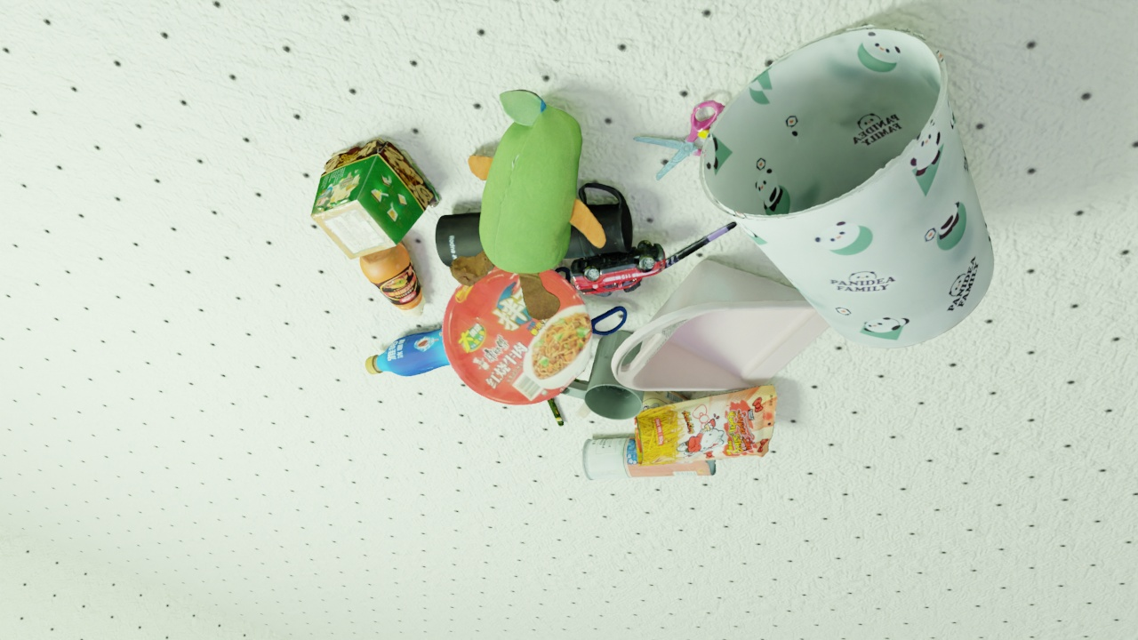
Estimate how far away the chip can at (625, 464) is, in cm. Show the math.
Edges: (582, 466), (714, 461)
Actual size parallel to the image plane ≈ 21.8 cm
Size in pixels = √((714 − 582)² + (466 − 461)²) = 132 px
Focal length ≈ 820 px
Distance = focal length × actual size / size in pixels = 820 × 21.8 / 132 = 135.4 cm
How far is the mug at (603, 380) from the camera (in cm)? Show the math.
Edges: (619, 329), (619, 420)
Actual size parallel to the image plane ≈ 13.0 cm
Size in pixels = 420 − 329 = 91 px
Distance = focal length × actual size / size in pixels = 820 × 13.0 / 91 = 117.1 cm
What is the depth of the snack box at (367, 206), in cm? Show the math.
Edges: (328, 236), (411, 158)
Actual size parallel to the image plane ≈ 14.1 cm
Size in pixels = √((411 − 328)² + (236 − 158)²) = 114 px
Distance = focal length × actual size / size in pixels = 820 × 14.1 / 114 = 101.4 cm
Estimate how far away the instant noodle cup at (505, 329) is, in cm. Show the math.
Edges: (441, 336), (591, 336)
Actual size parallel to the image plane ≈ 19.6 cm
Size in pixels = 591 − 441 = 150 px
Distance = focal length × actual size / size in pixels = 820 × 19.6 / 150 = 107.1 cm
